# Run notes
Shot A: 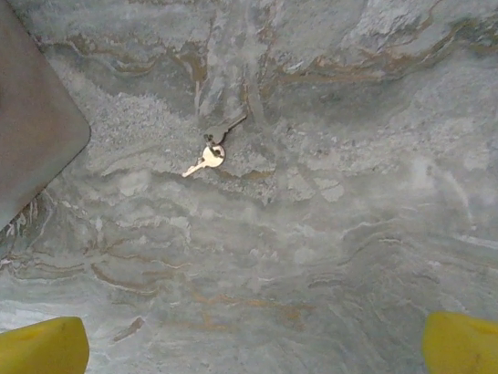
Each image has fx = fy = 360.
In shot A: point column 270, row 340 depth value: 19cm
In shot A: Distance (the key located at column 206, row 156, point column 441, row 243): 14cm
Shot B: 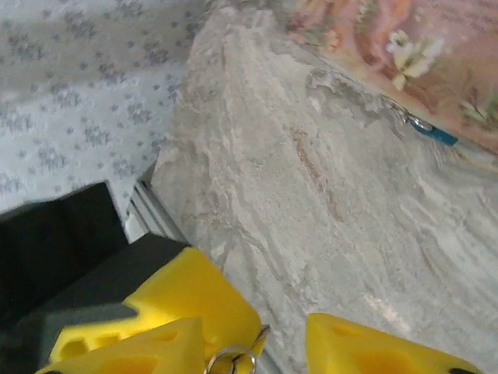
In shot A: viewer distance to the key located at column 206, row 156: 22cm
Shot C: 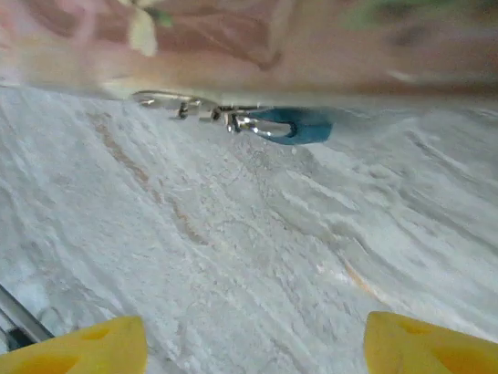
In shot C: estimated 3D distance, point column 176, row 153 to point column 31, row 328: 31cm
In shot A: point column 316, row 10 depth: 21cm
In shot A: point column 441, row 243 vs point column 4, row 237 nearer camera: point column 441, row 243
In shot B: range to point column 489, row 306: 23cm
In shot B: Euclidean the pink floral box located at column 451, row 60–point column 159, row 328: 19cm
